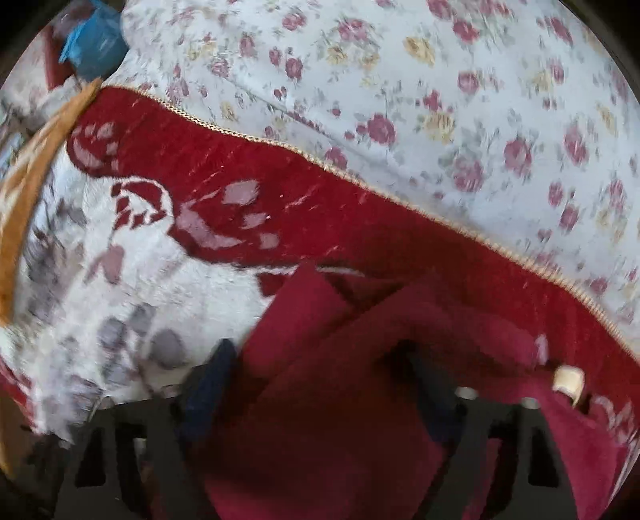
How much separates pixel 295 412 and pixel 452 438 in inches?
2.42

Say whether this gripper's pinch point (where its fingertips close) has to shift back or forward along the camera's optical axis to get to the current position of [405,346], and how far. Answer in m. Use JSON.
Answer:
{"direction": "back", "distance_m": 0.032}

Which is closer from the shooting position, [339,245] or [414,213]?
[339,245]

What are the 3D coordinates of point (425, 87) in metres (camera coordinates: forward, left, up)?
(0.127, -0.080, 0.138)

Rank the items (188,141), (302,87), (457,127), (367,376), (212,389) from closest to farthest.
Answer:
(212,389)
(367,376)
(457,127)
(302,87)
(188,141)

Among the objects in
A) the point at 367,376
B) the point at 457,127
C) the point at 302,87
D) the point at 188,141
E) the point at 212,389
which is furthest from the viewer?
the point at 188,141

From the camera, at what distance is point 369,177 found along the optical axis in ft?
0.655

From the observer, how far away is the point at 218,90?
0.663 ft

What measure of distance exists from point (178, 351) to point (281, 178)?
0.157 meters

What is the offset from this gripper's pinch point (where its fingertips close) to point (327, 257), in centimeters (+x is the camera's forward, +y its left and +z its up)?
(3.1, -0.7, 4.8)

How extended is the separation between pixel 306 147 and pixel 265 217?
0.090 meters

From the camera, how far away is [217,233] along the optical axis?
0.544 feet

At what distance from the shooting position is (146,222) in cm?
19.3

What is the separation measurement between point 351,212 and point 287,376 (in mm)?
133

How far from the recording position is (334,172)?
21.0 centimetres

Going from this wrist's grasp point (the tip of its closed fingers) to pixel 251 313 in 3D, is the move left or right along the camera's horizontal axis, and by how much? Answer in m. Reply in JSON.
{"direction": "left", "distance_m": 0.039}

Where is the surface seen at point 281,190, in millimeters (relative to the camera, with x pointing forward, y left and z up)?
(193, 29, 70)

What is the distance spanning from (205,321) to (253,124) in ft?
0.672

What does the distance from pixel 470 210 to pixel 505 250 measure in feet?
0.164

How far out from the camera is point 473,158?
0.461 ft

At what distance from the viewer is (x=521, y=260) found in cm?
16.0

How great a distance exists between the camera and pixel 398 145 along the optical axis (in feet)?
0.548

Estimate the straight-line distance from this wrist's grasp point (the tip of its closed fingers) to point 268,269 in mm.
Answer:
57

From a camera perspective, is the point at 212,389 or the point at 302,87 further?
the point at 302,87

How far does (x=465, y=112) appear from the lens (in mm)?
123

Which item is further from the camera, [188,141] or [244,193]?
[188,141]

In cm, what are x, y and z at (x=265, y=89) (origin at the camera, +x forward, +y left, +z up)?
(18.3, 4.9, 17.9)
